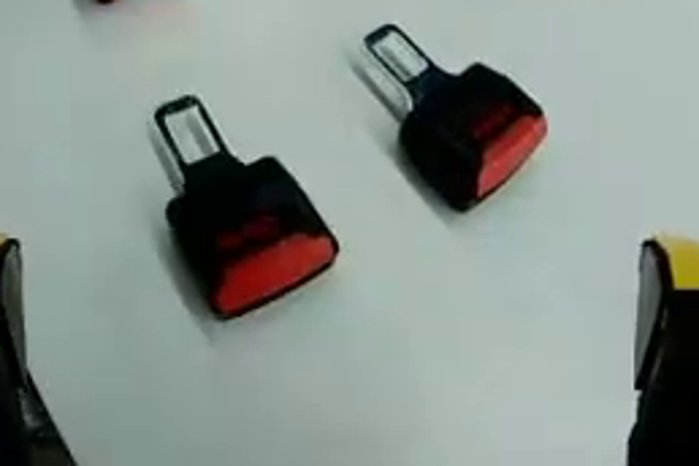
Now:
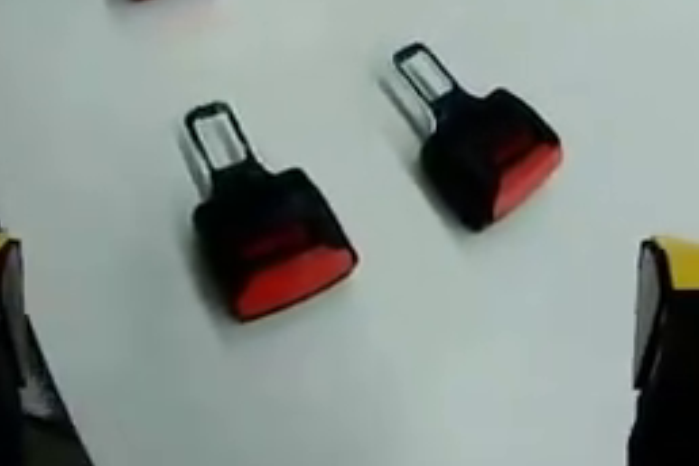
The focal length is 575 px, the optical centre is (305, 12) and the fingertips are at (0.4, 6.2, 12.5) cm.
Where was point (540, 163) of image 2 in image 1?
[523, 136]
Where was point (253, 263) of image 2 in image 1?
[231, 257]
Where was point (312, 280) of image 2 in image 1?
[294, 271]
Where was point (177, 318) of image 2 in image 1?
[157, 317]
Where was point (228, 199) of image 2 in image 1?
[201, 192]
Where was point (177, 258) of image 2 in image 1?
[154, 256]
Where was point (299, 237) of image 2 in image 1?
[276, 227]
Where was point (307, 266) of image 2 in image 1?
[287, 257]
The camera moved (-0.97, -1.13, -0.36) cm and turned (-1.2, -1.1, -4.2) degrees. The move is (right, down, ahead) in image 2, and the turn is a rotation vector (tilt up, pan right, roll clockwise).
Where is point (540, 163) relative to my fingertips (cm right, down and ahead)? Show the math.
In image 1: (523, 136)
Lens distortion: too large to triangulate
Estimated depth ≈ 23.0 cm
Right of the camera ≈ 10.3 cm
Down from the camera ≈ 6.6 cm
Offset = (right, down, depth) − fingertips = (10.3, 6.6, 23.0) − (0.4, 6.2, 12.5) = (9.9, 0.4, 10.5) cm
Between the fingers? no
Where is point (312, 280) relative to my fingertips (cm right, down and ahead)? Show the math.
In image 1: (294, 271)
Lens distortion: too large to triangulate
Estimated depth ≈ 19.5 cm
Right of the camera ≈ 0.3 cm
Down from the camera ≈ 9.8 cm
Offset = (right, down, depth) − fingertips = (0.3, 9.8, 19.5) − (0.4, 6.2, 12.5) = (-0.1, 3.6, 7.0) cm
Between the fingers? no
